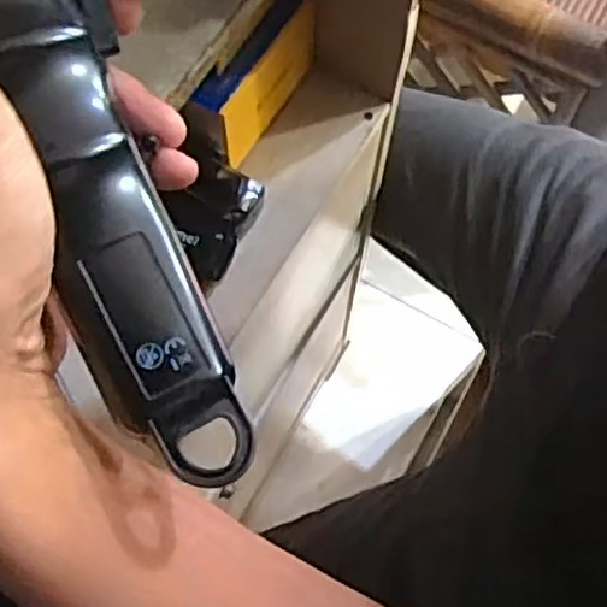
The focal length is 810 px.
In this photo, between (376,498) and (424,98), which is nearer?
(376,498)

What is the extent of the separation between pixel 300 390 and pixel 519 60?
51.6 centimetres

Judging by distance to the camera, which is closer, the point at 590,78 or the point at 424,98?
the point at 424,98

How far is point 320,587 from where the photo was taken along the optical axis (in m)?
0.26

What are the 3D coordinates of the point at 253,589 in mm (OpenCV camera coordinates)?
(-15, 85, 237)

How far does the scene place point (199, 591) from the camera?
0.23m

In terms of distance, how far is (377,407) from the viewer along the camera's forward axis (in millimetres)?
1116

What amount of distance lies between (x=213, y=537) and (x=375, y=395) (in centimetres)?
90.0

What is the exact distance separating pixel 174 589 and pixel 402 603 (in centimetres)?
37.0

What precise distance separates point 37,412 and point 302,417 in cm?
90.2

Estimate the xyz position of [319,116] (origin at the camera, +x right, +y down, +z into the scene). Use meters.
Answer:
(0.012, -0.135, 0.586)

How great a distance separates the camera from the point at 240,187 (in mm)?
530

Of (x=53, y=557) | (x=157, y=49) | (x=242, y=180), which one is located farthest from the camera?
(x=242, y=180)

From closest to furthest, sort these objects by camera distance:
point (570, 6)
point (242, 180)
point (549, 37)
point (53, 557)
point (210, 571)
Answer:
point (53, 557) < point (210, 571) < point (242, 180) < point (549, 37) < point (570, 6)

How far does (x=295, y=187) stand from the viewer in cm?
56.4

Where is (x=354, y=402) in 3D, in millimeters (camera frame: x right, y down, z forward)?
(72, 139, 1122)

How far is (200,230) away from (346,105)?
15.6 centimetres

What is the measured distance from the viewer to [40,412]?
21.2 cm

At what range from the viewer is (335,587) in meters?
0.27

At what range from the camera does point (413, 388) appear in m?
1.13

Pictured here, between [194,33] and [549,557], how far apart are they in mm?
421

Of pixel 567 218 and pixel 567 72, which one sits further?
pixel 567 72

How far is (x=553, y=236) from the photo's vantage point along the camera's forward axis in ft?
1.89
